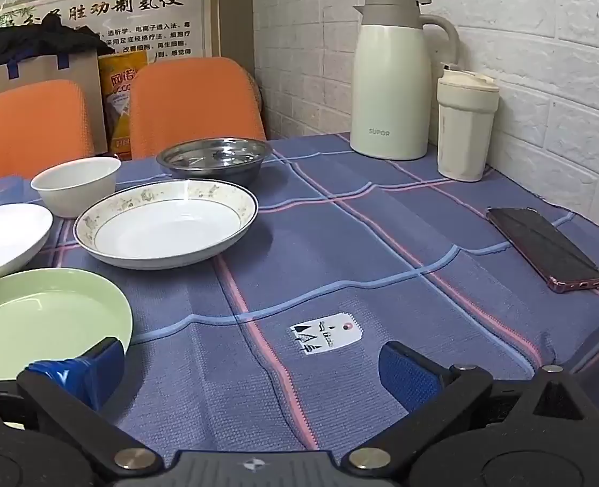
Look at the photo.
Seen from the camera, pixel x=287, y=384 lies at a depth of 9 in.
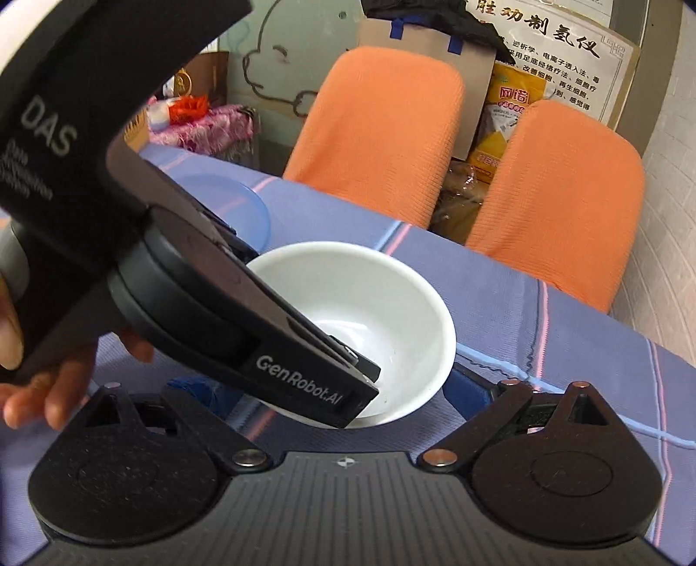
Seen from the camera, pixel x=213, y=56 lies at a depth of 46 in.
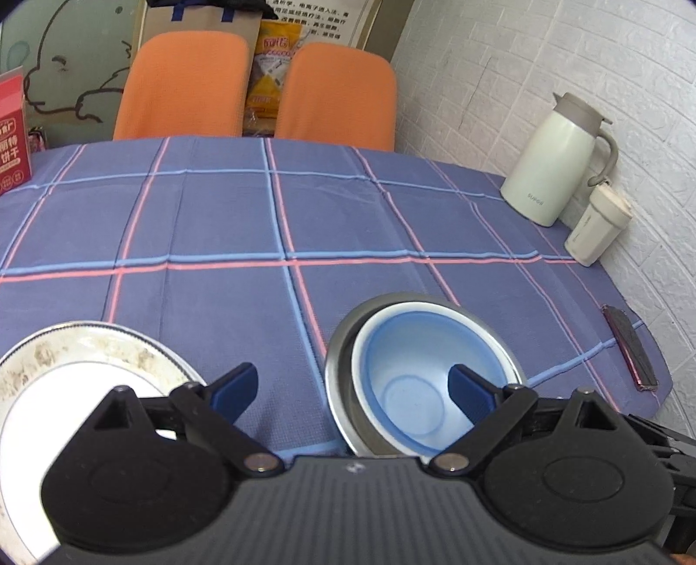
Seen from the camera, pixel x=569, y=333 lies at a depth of 13 in.
